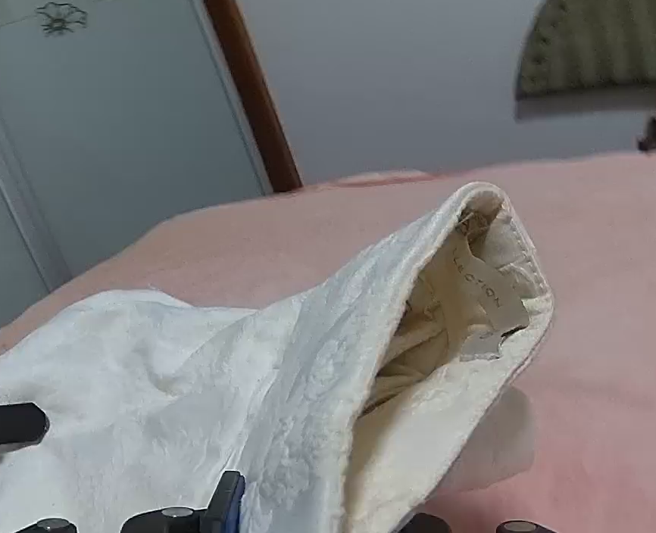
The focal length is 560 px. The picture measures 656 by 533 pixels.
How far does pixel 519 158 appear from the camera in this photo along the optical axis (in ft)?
4.634

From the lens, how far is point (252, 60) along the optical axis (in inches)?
64.18

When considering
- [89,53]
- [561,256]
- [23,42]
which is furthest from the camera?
[89,53]

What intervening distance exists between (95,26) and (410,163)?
3.042 feet

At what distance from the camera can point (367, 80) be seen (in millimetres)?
1528

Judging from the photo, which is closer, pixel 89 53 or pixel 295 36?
pixel 89 53

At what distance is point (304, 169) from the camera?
69.68 inches

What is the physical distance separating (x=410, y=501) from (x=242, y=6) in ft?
5.682

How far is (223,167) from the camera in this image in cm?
159.8

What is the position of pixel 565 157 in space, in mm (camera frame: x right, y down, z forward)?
(603, -294, 1336)

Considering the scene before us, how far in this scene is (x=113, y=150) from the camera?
1280 millimetres

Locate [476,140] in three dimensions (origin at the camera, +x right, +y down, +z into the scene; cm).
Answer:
(39.7, -34.4, 145.2)

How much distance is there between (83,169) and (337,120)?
2.475 ft

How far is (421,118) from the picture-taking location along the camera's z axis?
150.4 centimetres

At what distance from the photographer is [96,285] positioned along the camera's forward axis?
27.50 inches

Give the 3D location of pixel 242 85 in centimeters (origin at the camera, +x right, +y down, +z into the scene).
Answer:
(-25.3, -55.8, 165.3)

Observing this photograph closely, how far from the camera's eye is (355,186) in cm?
75.9

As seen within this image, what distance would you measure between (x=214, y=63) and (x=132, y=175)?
487mm

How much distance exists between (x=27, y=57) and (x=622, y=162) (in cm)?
116.1

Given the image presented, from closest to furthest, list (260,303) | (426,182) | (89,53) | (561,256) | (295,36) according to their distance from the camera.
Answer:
1. (561,256)
2. (260,303)
3. (426,182)
4. (89,53)
5. (295,36)

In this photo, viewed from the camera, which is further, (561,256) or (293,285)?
(293,285)

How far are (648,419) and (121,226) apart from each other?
4.087 ft

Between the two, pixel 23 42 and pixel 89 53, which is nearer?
pixel 23 42
